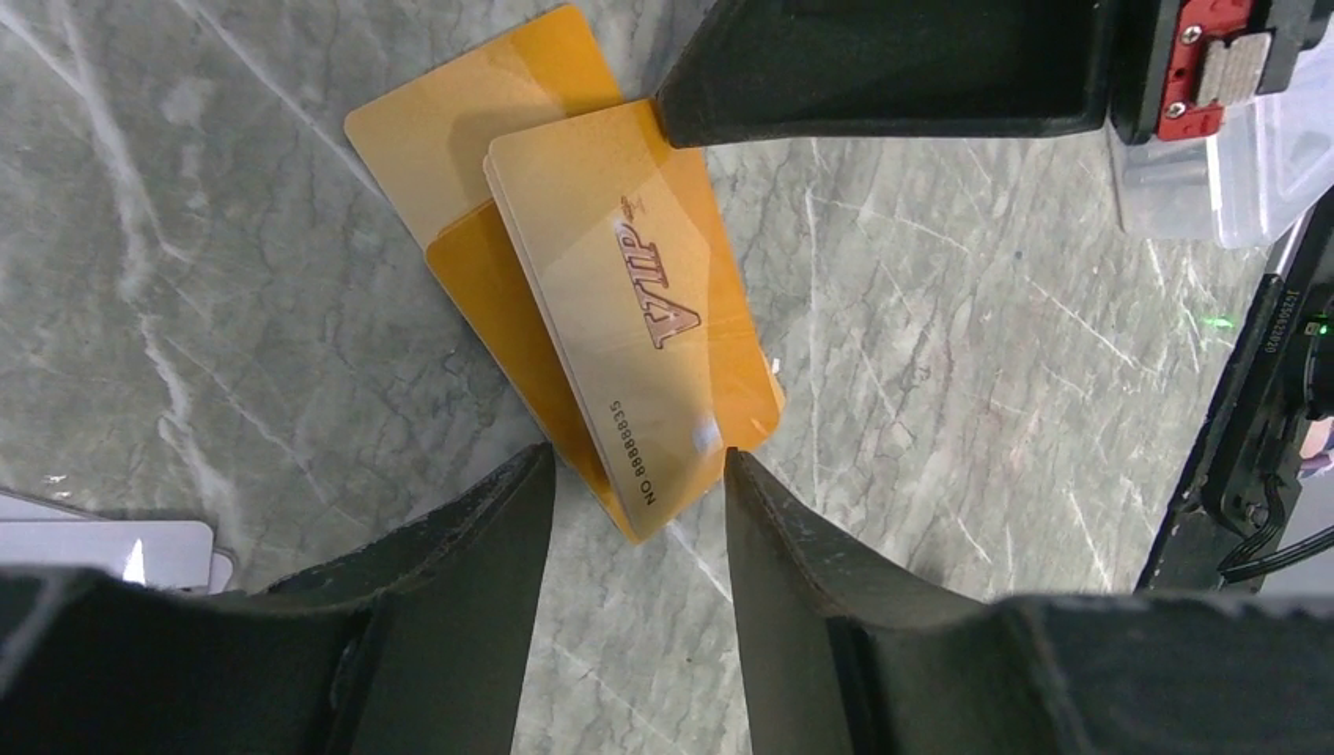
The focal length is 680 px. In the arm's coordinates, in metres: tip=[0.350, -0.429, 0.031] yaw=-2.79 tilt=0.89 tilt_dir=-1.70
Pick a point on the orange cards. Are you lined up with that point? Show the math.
Orange cards: pixel (631, 298)
Going straight down, the gripper lands at: (636, 460)
Error right in the image ≈ -0.001 m
Error up in the image ≈ 0.035 m
Image right, in the arm's axes = (cos(yaw), sin(yaw)) = (cos(-2.79), sin(-2.79)) = (-0.939, -0.344)
Image up, in the arm's axes = (-sin(yaw), cos(yaw)) = (0.344, -0.939)
Move = error right * image right + error up * image up = -0.001 * (-0.939, -0.344) + 0.035 * (0.344, -0.939) = (0.013, -0.033) m
New position = tip + move = (0.350, -0.429) + (0.013, -0.033) = (0.363, -0.462) m
Length of the move = sqrt(0.013^2 + (-0.033)^2) = 0.035 m
Lined up (within 0.02 m)? 0.035 >= 0.02, so no
